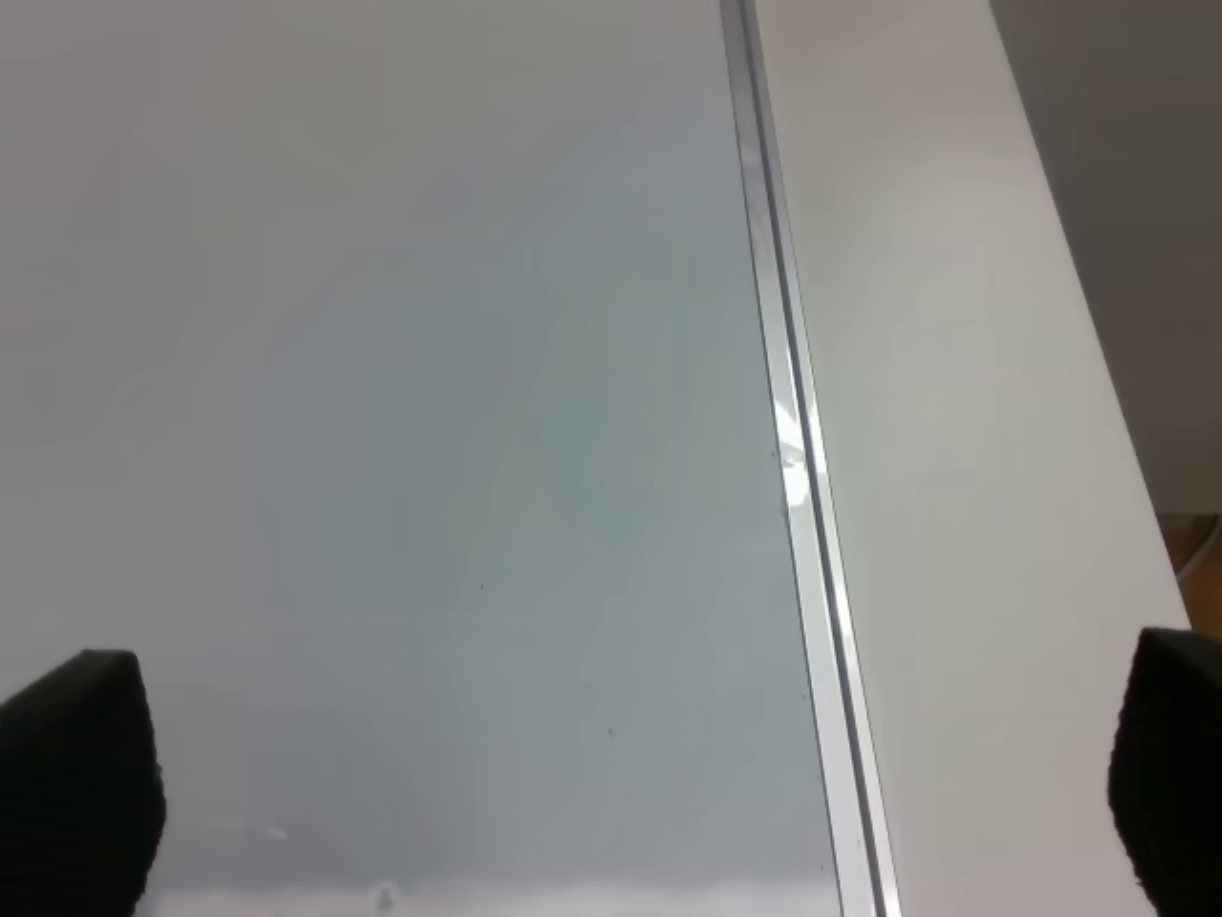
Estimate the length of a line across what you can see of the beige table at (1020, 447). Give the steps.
Real size ~ 12.0 cm
Edge pixels: (828, 478), (1126, 431)
Size in pixels = sqrt((1126 - 828)**2 + (478 - 431)**2) = 302 px
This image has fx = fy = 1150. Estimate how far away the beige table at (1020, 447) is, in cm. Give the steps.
Distance from the camera = focal length * real size / size in pixels = 1150 * 12.0 / 302 = 45.7 cm
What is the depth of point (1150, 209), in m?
0.78
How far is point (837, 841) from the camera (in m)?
0.34
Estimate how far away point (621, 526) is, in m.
0.40
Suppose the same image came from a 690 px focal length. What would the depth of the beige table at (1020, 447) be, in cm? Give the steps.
Distance from the camera = focal length * real size / size in pixels = 690 * 12.0 / 302 = 27.4 cm
